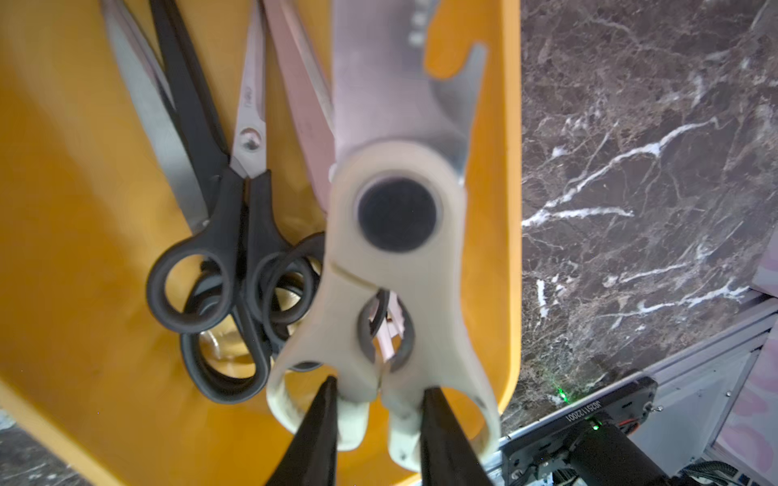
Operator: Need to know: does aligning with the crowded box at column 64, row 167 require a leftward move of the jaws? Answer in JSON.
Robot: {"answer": true}
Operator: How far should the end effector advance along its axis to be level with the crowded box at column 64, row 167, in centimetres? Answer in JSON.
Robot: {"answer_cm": 4.3}
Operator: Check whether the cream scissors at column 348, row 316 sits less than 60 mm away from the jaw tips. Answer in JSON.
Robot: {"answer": true}
